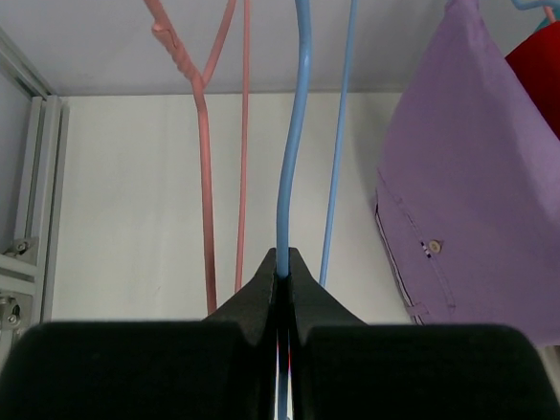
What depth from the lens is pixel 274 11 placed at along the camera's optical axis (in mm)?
502

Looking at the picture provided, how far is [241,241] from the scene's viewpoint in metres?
0.546

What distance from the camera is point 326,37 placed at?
548mm

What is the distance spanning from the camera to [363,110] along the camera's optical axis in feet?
2.072

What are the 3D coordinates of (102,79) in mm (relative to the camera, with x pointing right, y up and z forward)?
(-291, 214, 616)

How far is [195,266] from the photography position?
53.6cm

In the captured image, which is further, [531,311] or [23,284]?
[23,284]

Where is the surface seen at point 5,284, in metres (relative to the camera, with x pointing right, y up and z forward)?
(-0.321, -0.087, 0.440)

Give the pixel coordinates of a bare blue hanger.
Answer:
[289,169]

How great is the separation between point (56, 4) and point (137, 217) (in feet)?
0.981

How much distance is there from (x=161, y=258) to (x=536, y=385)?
547 mm

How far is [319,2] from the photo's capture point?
19.37 inches

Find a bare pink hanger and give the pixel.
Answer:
(206, 169)

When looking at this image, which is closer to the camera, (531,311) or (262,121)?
(531,311)

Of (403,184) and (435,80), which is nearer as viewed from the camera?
(435,80)

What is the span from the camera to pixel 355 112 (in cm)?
63.1

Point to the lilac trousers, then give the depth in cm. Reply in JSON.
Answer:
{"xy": [476, 169], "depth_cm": 31.5}

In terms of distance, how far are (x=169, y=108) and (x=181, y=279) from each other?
0.953 ft

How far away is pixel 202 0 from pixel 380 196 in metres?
0.346

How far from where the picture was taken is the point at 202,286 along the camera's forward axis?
52.6 centimetres
